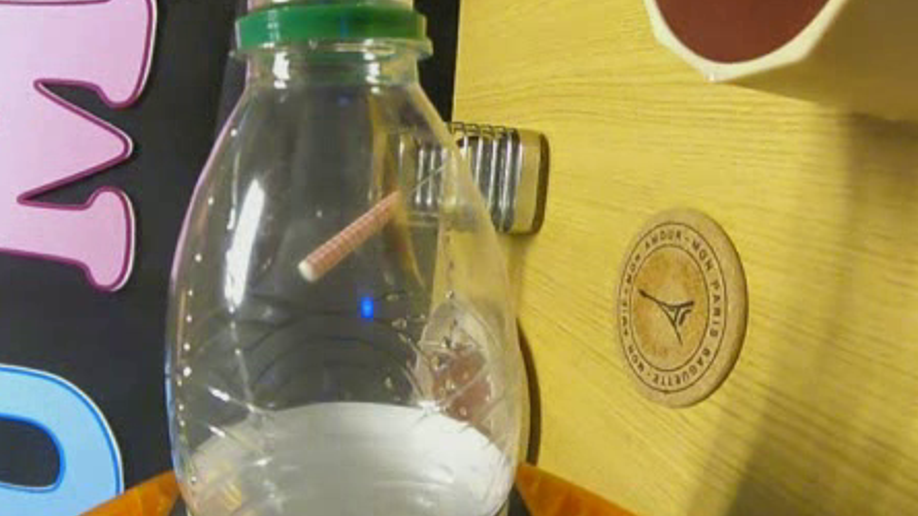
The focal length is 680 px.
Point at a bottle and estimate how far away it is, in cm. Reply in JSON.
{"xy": [345, 362], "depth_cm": 9.3}
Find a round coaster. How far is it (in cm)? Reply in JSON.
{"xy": [683, 269], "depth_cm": 28.5}
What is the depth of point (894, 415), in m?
0.158
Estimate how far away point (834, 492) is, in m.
0.173
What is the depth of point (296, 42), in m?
0.100
